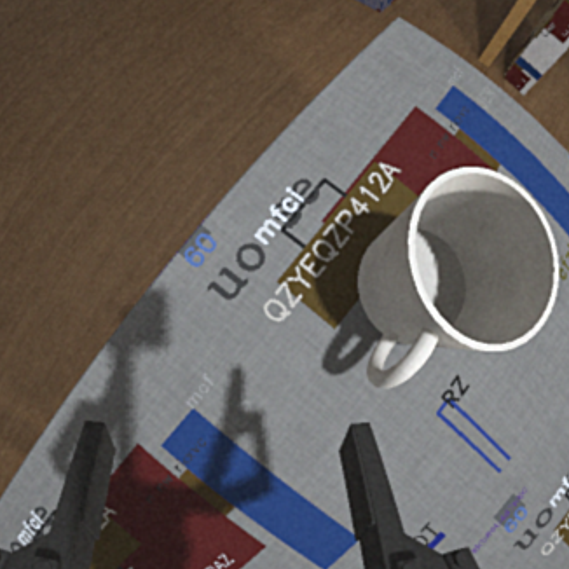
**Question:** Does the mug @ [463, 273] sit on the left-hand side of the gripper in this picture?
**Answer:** No.

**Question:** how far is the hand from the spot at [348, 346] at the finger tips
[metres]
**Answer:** 0.18

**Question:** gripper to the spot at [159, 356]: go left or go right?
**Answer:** left

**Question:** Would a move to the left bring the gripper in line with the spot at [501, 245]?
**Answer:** No.

